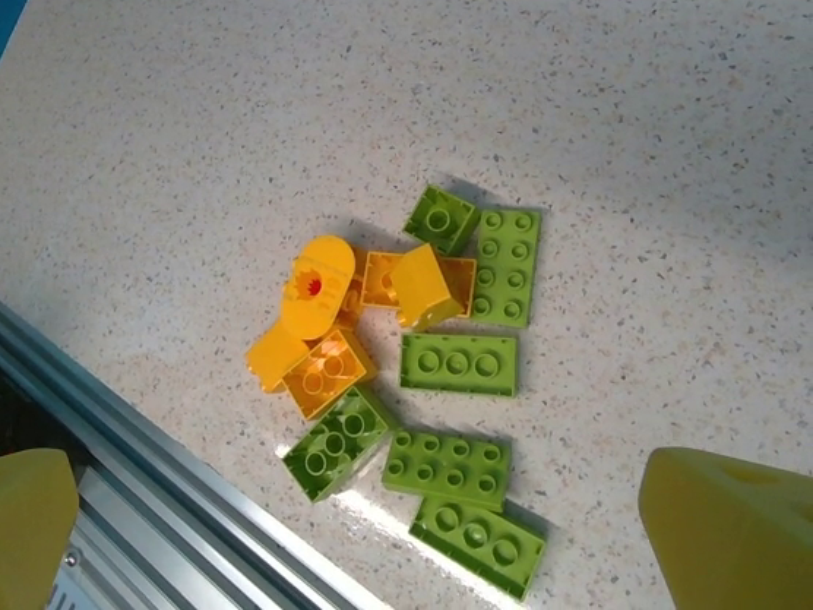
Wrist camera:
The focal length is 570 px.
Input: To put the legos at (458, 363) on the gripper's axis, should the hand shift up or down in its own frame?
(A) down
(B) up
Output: A
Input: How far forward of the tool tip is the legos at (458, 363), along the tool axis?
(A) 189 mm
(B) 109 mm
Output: A
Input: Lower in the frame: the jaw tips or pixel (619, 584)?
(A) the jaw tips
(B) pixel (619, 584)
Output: B
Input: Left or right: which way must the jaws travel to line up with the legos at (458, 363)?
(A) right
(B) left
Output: A
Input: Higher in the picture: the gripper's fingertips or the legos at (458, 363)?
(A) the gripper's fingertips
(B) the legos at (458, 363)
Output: B
